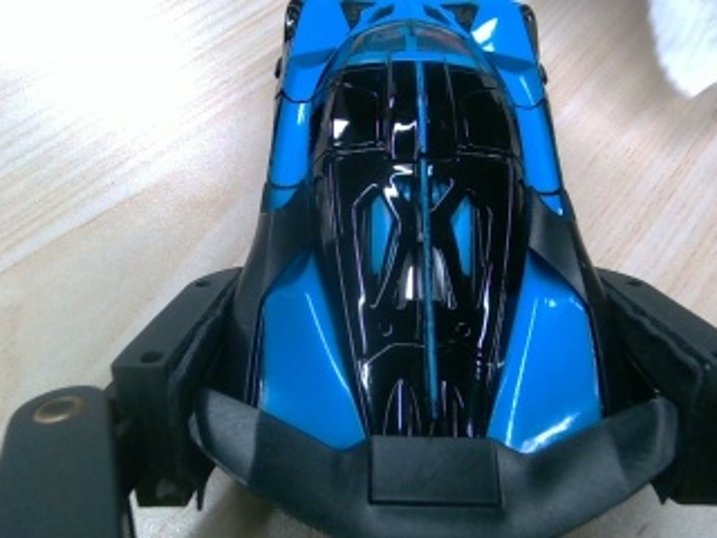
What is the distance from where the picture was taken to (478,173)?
0.089 metres

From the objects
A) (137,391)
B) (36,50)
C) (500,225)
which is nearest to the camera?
(137,391)

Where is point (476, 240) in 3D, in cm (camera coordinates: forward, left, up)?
(8.5, -2.1, 0.5)

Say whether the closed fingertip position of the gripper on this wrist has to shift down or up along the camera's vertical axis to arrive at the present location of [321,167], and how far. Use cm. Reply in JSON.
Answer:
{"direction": "up", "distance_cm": 2.7}

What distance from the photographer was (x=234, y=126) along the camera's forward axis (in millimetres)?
142

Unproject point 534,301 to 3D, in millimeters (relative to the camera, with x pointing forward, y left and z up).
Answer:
(82, -30, -6)

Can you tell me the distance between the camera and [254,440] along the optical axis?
5.9 centimetres

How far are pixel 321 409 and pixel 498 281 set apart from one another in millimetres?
37

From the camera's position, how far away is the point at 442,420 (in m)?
0.072

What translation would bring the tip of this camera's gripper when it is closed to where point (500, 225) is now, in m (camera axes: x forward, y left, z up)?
(-0.026, -0.014, 0.015)

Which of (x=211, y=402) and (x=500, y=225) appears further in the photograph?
(x=500, y=225)

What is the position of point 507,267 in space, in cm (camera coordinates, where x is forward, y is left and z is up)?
(8.4, -2.6, 0.0)

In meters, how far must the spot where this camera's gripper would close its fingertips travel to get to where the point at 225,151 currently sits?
0.068

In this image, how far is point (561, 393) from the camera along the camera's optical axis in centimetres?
6.9

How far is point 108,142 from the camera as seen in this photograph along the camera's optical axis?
139 millimetres

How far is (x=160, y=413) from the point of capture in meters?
0.062

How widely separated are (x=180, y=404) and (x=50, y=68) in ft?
0.476

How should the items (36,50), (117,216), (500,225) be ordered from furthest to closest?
(36,50), (117,216), (500,225)

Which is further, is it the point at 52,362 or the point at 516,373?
the point at 52,362

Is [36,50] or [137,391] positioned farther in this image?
[36,50]

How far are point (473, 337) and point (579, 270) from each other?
0.065 feet

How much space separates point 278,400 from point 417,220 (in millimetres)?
38

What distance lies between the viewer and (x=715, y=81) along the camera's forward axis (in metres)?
0.151

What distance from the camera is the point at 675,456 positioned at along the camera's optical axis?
0.204ft

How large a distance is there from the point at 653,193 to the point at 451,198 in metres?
0.076

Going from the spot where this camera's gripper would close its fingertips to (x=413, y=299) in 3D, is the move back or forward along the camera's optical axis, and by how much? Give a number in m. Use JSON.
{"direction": "back", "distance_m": 0.033}
